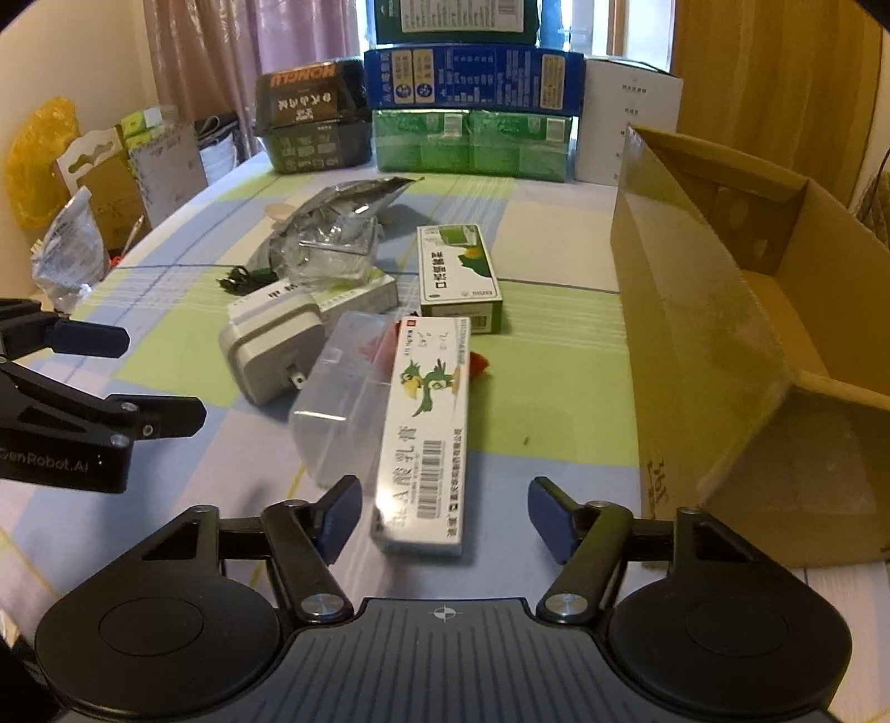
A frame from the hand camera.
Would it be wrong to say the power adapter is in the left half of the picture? No.
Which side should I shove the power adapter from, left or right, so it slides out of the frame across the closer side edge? Right.
